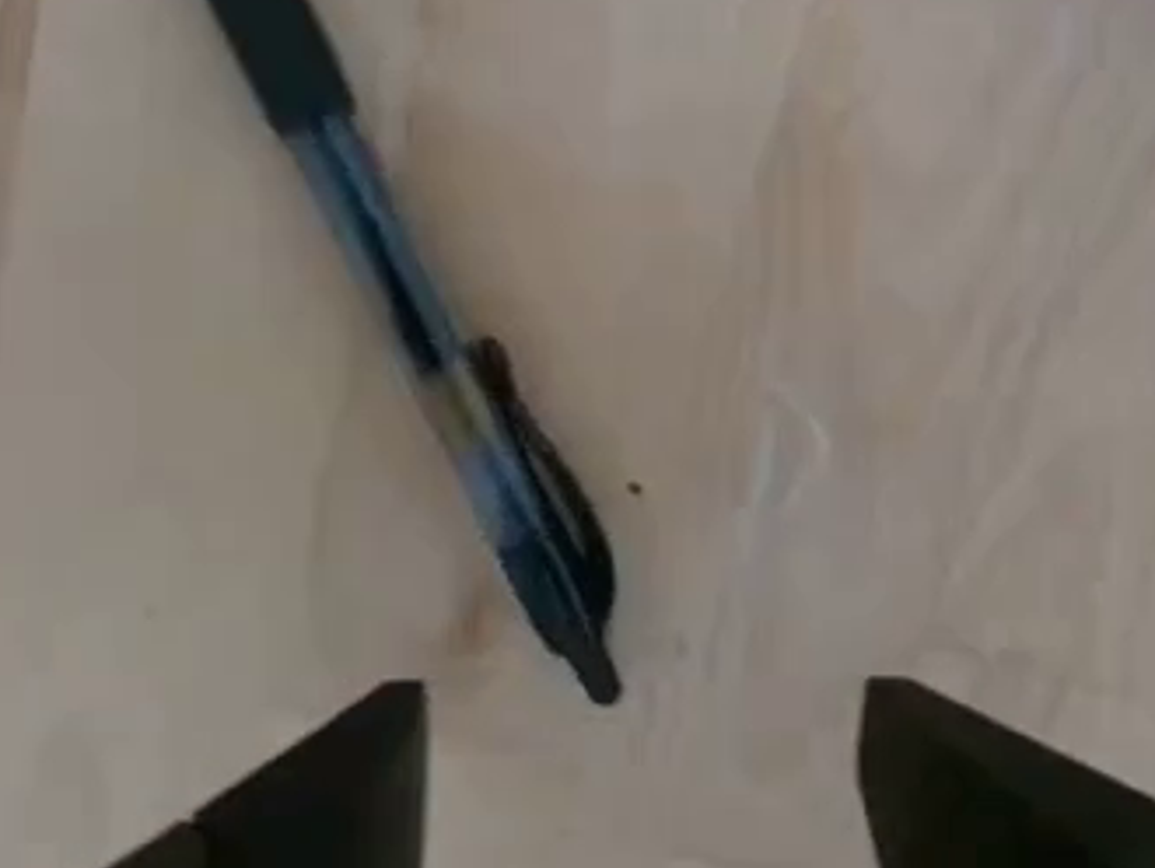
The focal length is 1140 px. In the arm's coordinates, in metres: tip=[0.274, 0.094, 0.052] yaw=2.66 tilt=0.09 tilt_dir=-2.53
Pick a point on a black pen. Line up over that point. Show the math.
Black pen: pixel (533, 509)
Where the gripper would land: (594, 556)
Offset right in the image ≈ -0.009 m
Offset up in the image ≈ 0.007 m
Image right, in the arm's axes = (cos(yaw), sin(yaw)) = (cos(2.66), sin(2.66)) = (-0.886, 0.463)
Image up, in the arm's axes = (-sin(yaw), cos(yaw)) = (-0.463, -0.886)
Move = offset right × image right + offset up × image up = -0.009 × (-0.886, 0.463) + 0.007 × (-0.463, -0.886) = (0.005, -0.010) m
Target = tip + move = (0.274, 0.094) + (0.005, -0.010) = (0.279, 0.084) m
Length of the move = √(0.005² + (-0.010)²) = 0.011 m
Lined up before the move (within 0.02 m)? 0.011 < 0.02, so yes
